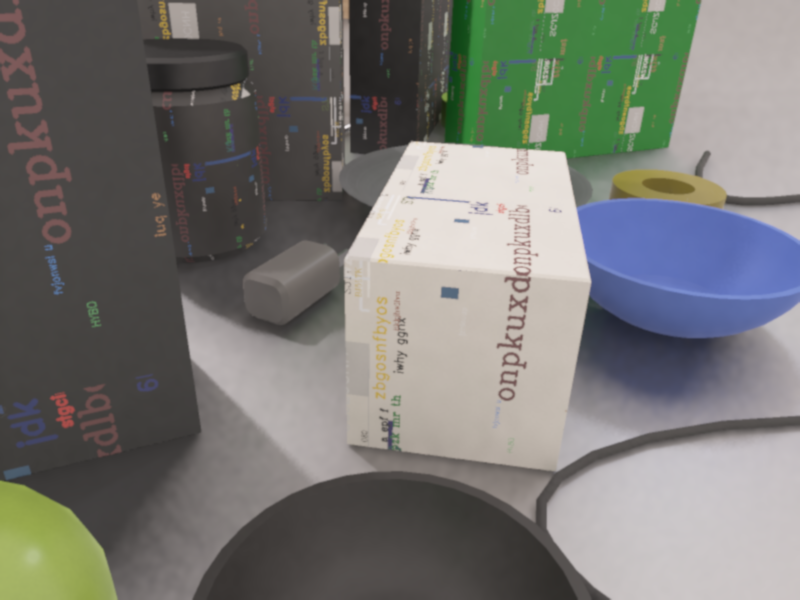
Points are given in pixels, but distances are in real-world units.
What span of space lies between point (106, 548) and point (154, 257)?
82 mm

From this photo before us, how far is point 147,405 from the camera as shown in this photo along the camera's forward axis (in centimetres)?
21.2

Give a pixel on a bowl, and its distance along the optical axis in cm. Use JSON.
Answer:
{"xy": [688, 264], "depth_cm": 33.5}

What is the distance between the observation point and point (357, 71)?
495mm

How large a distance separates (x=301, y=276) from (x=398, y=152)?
7.89 inches

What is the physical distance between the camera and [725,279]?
32.2 centimetres

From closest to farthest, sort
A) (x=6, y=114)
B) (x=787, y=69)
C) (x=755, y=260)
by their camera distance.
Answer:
(x=6, y=114) < (x=755, y=260) < (x=787, y=69)

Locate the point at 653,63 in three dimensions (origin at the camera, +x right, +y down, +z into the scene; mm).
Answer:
(199, -186, 519)

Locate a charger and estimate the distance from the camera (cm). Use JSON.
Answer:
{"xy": [292, 281], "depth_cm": 28.4}

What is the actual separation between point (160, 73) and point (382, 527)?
22.6cm

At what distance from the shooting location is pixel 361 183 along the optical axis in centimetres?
41.4

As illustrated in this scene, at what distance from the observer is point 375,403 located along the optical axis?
0.212m

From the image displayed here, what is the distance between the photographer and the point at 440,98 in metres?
0.616

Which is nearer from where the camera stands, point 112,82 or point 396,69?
point 112,82

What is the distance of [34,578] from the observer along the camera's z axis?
4.58 inches

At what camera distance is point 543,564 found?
0.511 ft

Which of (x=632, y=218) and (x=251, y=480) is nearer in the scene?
(x=251, y=480)

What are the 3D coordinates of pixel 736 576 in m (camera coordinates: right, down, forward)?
(0.092, 0.076, 0.180)

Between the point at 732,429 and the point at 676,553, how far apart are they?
2.70 inches
